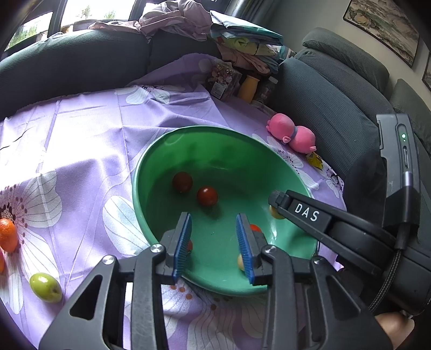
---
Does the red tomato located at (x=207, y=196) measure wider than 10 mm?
yes
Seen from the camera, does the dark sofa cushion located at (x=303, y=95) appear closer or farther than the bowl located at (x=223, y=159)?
farther
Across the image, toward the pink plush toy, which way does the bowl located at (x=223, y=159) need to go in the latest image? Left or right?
right
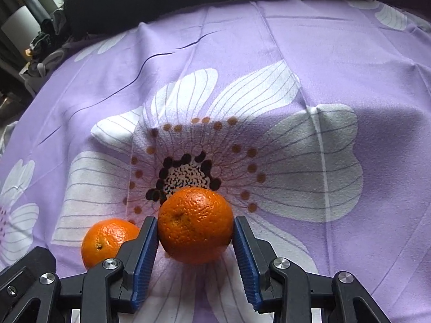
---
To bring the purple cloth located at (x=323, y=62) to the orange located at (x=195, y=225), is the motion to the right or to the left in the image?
left
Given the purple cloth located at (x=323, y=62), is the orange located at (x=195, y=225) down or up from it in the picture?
down
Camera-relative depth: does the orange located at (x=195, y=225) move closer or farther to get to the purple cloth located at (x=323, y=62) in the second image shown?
farther
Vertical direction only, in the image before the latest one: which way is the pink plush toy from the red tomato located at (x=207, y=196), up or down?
up
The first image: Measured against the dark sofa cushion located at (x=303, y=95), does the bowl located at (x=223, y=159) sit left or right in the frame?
left
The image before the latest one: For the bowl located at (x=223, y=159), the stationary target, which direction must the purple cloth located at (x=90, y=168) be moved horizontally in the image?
right
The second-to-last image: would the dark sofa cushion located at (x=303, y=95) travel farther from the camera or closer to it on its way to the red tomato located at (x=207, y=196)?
closer
